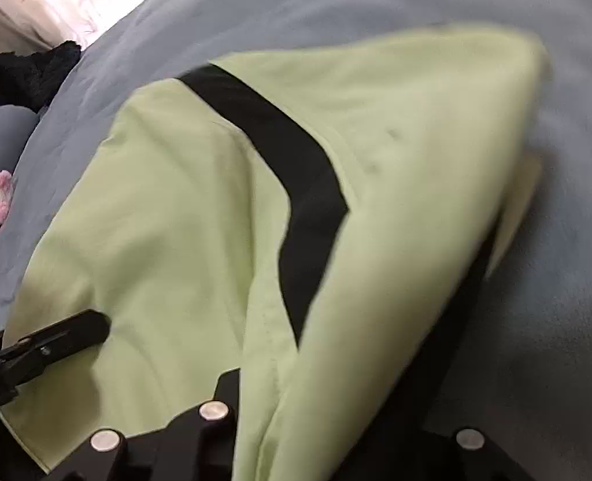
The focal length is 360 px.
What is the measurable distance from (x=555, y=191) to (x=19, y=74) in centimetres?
149.4

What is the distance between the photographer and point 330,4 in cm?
27.6

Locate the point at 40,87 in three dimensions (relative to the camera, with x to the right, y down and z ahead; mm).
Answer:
(-874, -538, 898)

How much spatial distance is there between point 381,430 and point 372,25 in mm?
270

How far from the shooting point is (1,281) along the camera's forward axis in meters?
0.471

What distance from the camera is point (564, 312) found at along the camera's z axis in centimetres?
10.4

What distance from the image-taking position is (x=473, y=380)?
111mm

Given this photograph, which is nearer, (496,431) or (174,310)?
(496,431)

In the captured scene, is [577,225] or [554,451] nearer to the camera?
[554,451]

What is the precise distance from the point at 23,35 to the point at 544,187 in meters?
1.683

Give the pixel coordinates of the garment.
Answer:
[180,210]

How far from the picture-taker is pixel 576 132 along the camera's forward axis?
0.414ft

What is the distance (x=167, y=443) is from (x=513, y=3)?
0.303 meters

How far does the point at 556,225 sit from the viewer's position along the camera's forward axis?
0.119 metres

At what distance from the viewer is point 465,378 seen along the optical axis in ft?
0.371

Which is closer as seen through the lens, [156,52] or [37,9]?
[156,52]

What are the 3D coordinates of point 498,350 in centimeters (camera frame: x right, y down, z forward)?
(7.6, 4.0, 11.2)

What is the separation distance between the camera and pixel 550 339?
0.102 m
